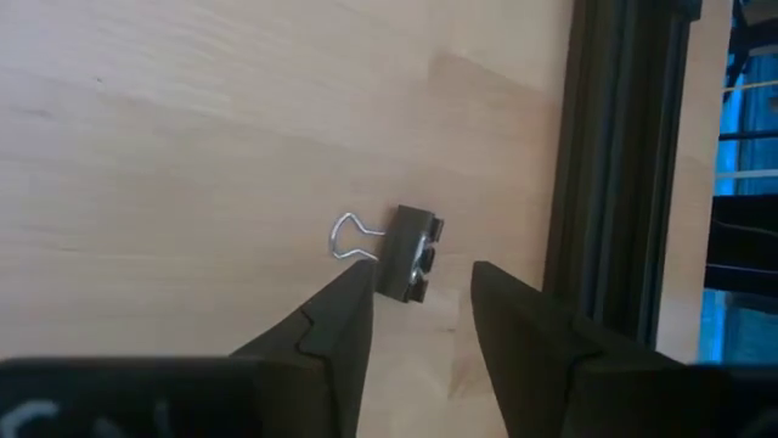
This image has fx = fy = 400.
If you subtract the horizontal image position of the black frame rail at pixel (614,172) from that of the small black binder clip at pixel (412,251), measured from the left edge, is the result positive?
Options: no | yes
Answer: no
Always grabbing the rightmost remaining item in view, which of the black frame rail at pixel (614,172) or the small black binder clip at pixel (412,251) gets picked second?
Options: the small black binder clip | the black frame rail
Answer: the small black binder clip
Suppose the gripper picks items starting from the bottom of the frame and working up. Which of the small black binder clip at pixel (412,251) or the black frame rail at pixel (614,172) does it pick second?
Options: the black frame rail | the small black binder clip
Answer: the black frame rail
